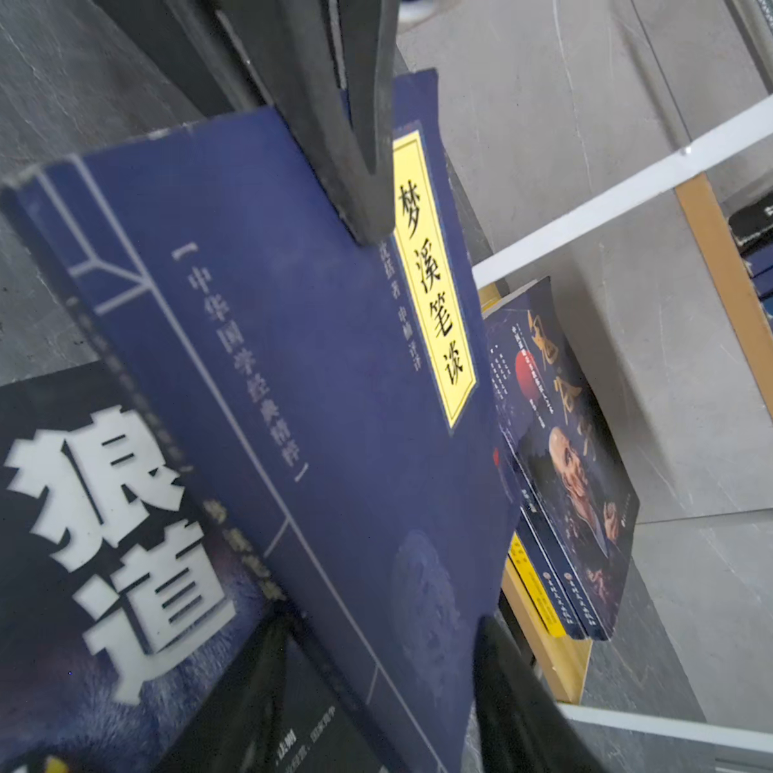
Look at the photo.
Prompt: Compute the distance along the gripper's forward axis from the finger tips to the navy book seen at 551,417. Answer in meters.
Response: The navy book seen at 551,417 is 0.204 m ahead.

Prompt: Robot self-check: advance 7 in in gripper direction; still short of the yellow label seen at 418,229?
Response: no

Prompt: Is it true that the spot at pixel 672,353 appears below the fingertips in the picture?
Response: No.

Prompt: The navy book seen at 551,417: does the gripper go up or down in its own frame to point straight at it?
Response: The gripper should go down.

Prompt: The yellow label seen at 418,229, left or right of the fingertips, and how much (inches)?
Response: Looks like 0.4 in right.

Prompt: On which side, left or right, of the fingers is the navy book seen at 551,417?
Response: Hmm, right.

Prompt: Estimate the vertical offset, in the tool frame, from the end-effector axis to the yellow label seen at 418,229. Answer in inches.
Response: It's 2.6 in up in the gripper's frame.

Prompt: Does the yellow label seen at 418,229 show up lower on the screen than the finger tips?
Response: No.

